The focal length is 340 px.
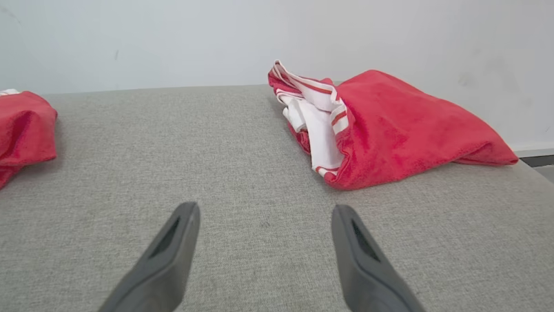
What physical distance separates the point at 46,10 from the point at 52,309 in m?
0.541

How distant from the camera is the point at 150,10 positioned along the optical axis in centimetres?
56.1

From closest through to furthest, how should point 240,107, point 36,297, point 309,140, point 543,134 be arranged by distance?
point 36,297 < point 309,140 < point 240,107 < point 543,134

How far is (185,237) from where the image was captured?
9.1cm

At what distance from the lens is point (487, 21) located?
0.683 m

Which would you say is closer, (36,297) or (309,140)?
(36,297)

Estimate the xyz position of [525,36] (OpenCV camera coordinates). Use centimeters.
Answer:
(52.2, -25.0, 71.6)

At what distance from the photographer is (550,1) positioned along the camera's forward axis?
0.679 m

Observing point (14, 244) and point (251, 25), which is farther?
point (251, 25)

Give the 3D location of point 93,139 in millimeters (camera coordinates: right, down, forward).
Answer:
(-160, -14, 291)

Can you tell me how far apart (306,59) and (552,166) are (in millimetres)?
829

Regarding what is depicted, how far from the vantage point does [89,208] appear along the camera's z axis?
22.3 centimetres

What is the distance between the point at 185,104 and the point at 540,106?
88.4 centimetres

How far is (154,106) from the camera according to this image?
0.360 m

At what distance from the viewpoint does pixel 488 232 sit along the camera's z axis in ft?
0.771

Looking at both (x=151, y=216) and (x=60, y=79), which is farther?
(x=60, y=79)

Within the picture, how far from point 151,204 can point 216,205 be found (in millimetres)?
44

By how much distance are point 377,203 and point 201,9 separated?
1.565ft

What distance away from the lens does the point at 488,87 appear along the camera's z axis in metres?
0.773

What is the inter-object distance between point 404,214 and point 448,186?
6.0 cm

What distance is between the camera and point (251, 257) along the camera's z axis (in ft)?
0.664

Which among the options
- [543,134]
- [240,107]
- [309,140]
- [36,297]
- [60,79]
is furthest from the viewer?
[543,134]

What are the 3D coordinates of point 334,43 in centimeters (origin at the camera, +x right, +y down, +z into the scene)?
(10.8, -21.3, 64.8)
